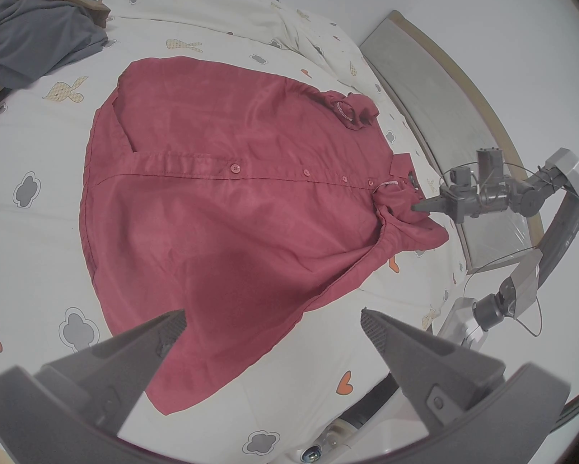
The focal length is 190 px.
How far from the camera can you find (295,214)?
0.777 ft

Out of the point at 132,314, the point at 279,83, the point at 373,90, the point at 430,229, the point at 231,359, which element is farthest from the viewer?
the point at 373,90

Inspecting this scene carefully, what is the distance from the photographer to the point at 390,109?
2.374ft

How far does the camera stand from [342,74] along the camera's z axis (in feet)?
1.584

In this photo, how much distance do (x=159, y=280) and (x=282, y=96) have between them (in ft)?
1.204

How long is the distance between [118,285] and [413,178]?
67.2 cm

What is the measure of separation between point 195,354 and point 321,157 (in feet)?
1.057

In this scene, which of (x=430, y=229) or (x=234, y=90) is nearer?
(x=234, y=90)

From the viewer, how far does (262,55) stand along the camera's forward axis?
350 millimetres

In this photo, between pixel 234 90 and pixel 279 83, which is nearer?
pixel 234 90

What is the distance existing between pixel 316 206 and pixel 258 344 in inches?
7.41

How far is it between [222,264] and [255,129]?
0.199 meters

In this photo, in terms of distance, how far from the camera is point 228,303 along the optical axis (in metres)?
0.166

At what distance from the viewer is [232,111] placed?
0.237 metres

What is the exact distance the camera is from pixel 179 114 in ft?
0.618

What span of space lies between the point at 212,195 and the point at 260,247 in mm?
76

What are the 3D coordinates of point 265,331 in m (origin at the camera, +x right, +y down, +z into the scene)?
(-0.023, 0.103, 0.180)

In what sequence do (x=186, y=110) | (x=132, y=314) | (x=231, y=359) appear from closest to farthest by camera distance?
(x=132, y=314), (x=231, y=359), (x=186, y=110)

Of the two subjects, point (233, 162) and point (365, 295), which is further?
point (365, 295)

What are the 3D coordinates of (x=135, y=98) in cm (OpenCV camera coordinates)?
(-19.8, -17.3, 15.7)

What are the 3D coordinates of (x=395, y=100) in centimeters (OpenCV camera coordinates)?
(62.9, -74.0, 85.3)

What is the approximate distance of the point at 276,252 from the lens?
207 mm

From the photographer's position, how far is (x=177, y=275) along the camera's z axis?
15.0cm
